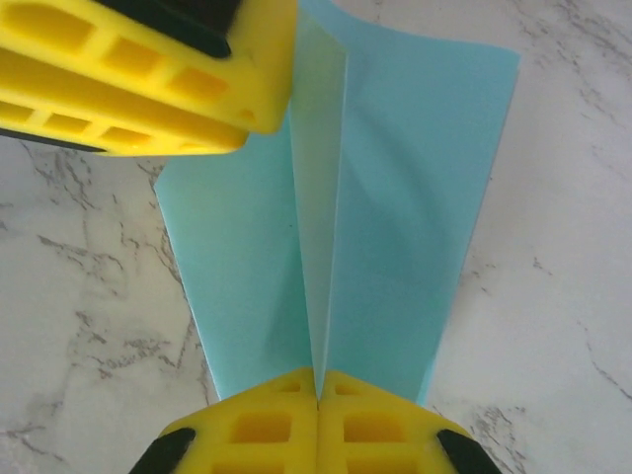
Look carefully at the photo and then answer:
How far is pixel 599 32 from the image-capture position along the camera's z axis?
157 mm

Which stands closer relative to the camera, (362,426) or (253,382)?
(362,426)

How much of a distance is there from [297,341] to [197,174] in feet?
0.203

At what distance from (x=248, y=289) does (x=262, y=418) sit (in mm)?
43

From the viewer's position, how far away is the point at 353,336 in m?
0.102

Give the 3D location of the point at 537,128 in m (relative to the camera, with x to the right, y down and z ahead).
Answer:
(0.078, -0.039, 0.136)

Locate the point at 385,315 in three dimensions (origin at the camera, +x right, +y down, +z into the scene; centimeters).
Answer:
(1.9, 2.0, 10.5)

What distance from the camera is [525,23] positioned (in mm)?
158

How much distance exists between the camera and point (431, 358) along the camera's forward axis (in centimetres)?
10.3

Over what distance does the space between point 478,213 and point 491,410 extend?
57 mm

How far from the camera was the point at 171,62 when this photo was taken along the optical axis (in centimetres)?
6.1

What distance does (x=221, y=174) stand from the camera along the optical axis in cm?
12.4

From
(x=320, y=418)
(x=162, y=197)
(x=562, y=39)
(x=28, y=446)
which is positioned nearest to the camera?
(x=320, y=418)

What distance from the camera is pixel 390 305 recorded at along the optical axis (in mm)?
106

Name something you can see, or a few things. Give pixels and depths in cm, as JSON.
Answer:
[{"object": "white marble desk", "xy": [563, 296], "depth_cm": 11.1}]

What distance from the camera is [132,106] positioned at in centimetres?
7.9

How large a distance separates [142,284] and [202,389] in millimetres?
34

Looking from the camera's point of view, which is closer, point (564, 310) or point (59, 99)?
point (59, 99)
